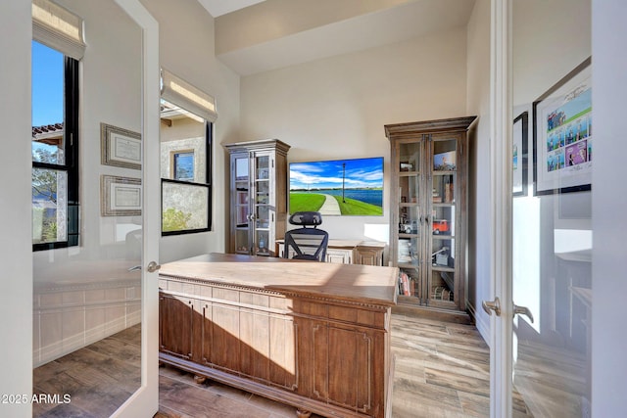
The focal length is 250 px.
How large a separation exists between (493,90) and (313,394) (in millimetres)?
1827

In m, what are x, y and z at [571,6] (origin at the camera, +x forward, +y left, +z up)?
(0.72, -0.74, 0.58)

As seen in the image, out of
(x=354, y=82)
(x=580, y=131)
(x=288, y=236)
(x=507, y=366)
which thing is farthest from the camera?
(x=354, y=82)

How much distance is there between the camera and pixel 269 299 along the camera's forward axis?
1.59 m

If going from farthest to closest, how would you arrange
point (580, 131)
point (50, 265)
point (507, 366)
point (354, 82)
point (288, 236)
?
point (354, 82)
point (288, 236)
point (50, 265)
point (507, 366)
point (580, 131)

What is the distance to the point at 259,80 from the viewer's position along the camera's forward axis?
412cm

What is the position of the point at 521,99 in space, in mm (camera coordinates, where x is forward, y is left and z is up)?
(1004, -833, 439)

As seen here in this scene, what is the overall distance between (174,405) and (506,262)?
6.72ft

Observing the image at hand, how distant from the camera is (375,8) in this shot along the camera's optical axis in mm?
2799

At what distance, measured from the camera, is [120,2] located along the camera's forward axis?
1344 mm

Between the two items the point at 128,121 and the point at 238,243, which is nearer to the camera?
the point at 128,121

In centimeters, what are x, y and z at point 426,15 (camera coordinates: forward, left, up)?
(287, -130, 222)

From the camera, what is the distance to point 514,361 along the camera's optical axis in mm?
979

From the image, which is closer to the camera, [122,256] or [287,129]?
[122,256]

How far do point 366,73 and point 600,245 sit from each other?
3.70 metres

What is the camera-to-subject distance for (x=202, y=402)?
1635 millimetres

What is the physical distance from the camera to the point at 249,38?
11.3 feet

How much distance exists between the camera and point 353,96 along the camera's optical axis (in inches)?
142

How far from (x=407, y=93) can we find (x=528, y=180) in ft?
9.14

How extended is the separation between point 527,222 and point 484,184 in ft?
5.51

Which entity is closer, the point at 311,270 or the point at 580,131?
the point at 580,131

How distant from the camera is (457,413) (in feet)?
5.14

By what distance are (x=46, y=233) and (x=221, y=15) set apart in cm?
368
